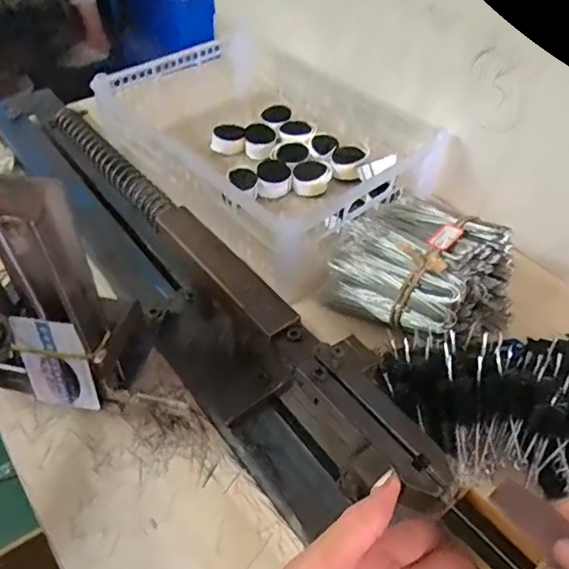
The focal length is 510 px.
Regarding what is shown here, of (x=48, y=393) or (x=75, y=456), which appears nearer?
(x=48, y=393)

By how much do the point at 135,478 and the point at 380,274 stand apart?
311 mm

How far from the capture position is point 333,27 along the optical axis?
70.4 cm

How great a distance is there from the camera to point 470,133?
61.3 cm

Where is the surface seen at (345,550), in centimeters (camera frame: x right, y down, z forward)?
(2.8, 12.4, 23.9)

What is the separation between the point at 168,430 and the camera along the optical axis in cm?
47.9

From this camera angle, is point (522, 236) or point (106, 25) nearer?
point (522, 236)

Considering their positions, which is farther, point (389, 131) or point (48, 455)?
point (389, 131)

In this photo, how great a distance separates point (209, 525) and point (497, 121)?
51.5cm

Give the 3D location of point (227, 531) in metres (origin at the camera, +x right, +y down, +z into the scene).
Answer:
(-0.047, 0.202, 0.420)

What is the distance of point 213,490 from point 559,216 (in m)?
0.481

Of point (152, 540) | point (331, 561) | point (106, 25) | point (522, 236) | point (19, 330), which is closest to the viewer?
point (331, 561)

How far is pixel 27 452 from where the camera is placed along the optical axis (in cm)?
45.3

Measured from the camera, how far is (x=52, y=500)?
0.430 m

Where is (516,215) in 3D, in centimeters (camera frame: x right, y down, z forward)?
(28.7, -8.5, 63.4)

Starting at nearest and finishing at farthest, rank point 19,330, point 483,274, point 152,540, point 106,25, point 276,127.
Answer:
point 19,330 < point 152,540 < point 483,274 < point 276,127 < point 106,25

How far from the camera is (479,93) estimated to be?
58.2cm

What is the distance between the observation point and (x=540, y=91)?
53.5 centimetres

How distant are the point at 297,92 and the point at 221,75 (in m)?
0.137

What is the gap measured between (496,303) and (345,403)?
281mm

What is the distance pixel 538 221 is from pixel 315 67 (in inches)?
14.78

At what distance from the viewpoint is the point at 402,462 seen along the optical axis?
30.2 centimetres

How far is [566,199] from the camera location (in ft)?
1.892
